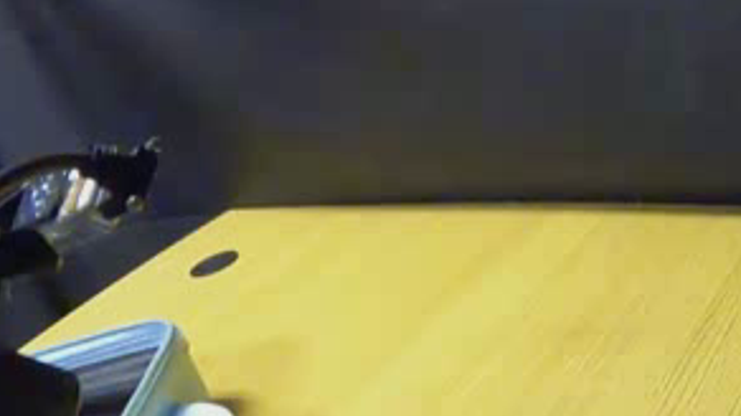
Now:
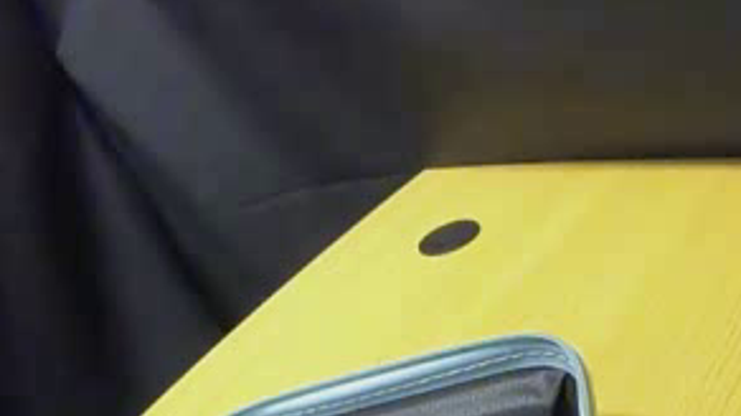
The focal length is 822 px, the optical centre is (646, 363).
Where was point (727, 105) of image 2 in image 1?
[415, 154]
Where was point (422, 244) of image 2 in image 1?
[193, 269]
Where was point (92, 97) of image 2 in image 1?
out of view
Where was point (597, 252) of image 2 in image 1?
[299, 275]
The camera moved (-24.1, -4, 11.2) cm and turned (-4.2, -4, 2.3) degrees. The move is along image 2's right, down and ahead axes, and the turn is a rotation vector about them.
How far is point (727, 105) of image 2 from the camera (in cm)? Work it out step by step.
Match in image 1: (415, 154)
Lens distortion: too large to triangulate
Estimated depth: about 62.1 cm
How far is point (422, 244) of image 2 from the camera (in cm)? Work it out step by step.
Match in image 1: (193, 269)
Lens distortion: too large to triangulate
Estimated depth: about 70.3 cm
